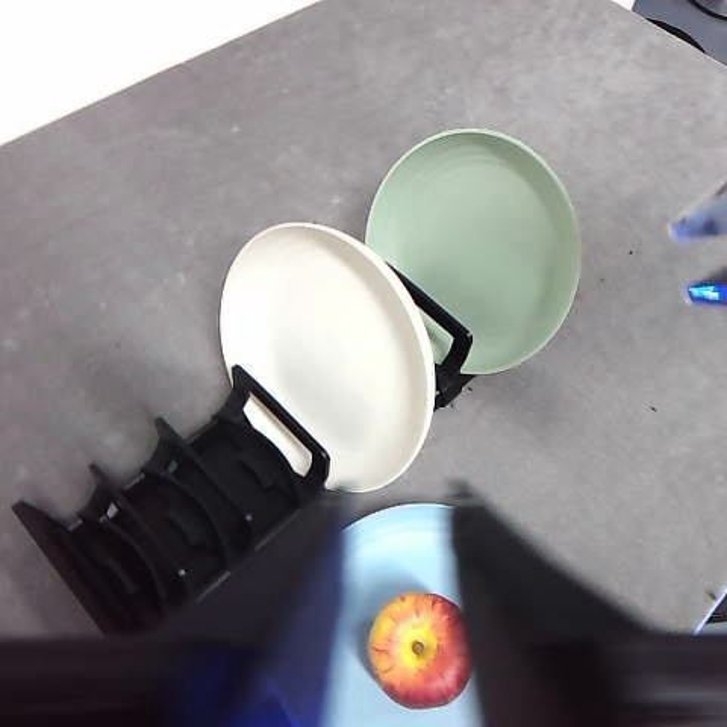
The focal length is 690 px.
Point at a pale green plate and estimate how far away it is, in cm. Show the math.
Pixel: (473, 218)
Opposite edges: (414, 147), (553, 332)
Size in pixels = √((553 − 414)² + (332 − 147)²) = 231 px
Actual size ≈ 19.0 cm
Depth = focal length × actual size ÷ size in pixels = 690 × 19.0 ÷ 231 = 56.8 cm
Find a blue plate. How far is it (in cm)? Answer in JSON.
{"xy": [399, 553], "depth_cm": 52.2}
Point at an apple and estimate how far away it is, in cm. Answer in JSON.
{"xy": [415, 639], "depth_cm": 42.9}
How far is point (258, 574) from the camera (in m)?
0.094
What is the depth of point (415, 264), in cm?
61.0
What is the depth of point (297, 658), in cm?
9.3
